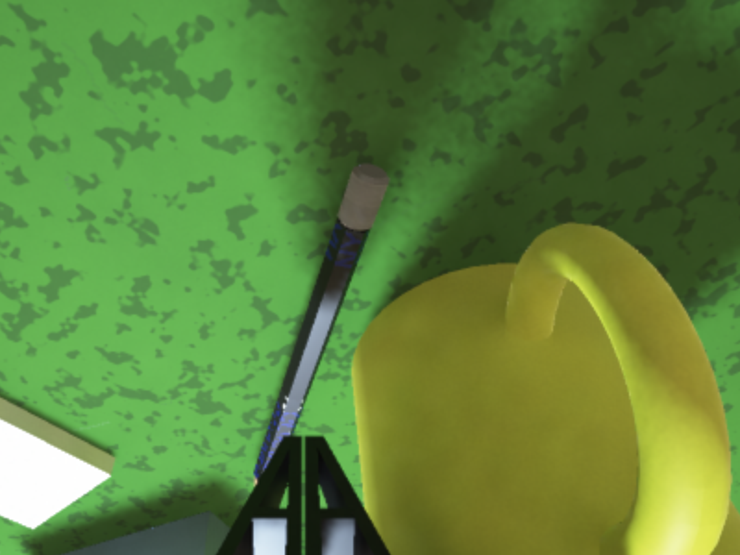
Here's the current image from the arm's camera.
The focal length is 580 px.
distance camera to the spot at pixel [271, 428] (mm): 175
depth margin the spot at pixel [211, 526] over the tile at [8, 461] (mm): 35
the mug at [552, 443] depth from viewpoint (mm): 109
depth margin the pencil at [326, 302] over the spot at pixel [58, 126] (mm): 27
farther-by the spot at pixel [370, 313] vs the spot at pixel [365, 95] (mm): 37
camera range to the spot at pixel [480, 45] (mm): 117
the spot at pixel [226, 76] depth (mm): 114
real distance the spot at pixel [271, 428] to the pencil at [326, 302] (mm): 55
